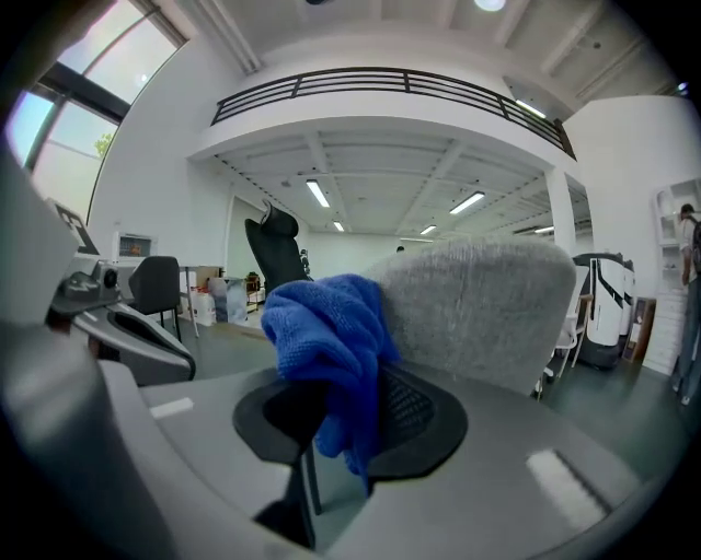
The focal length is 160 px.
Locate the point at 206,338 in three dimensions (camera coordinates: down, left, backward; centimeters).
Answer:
(64.9, 152.0, -132.9)

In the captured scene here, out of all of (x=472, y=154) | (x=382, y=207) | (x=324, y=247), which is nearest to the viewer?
(x=472, y=154)

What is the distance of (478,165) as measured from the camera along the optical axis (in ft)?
6.531

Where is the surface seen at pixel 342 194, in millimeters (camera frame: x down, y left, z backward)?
(-1986, 239, -3722)

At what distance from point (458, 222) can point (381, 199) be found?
2714 millimetres

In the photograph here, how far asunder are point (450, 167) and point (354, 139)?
1.509 m

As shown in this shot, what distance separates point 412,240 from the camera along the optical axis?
5275 millimetres

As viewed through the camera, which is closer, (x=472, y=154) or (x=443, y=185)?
(x=472, y=154)

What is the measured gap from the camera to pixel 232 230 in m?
2.995

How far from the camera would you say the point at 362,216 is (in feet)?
16.401

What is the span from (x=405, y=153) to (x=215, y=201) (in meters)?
3.367

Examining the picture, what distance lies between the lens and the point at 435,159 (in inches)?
83.15

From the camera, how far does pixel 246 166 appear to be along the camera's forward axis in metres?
2.440

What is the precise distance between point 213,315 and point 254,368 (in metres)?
1.680

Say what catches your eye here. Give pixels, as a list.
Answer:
- cloth [328, 339]

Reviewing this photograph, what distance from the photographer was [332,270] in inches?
205.93

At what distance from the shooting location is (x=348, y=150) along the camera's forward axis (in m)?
2.162

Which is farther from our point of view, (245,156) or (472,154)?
(245,156)
